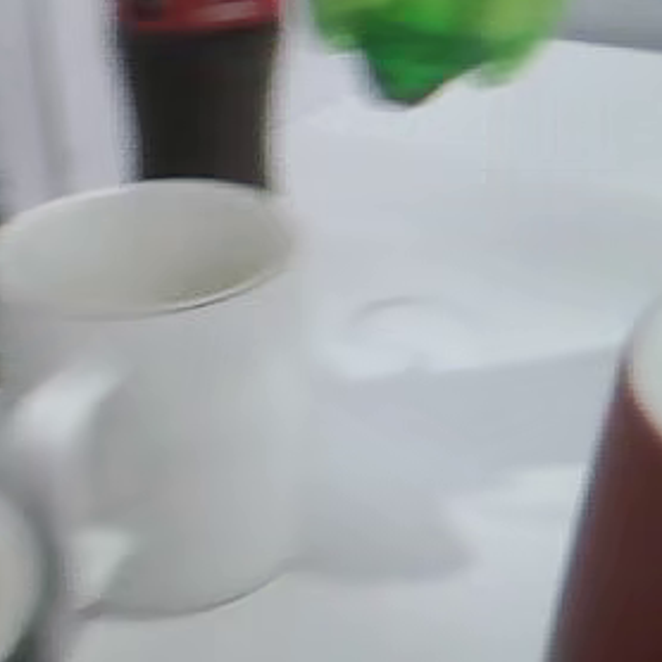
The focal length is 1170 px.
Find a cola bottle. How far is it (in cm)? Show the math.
Pixel: (198, 53)
Opposite edges: (122, 67), (275, 67)
Size in pixels = 275 - 122 = 153 px
True size: about 5.1 cm
Depth = focal length * true size / size in pixels = 1170 * 5.1 / 153 = 39.0 cm
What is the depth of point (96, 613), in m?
0.308
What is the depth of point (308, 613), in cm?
30.3
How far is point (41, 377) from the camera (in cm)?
27.5
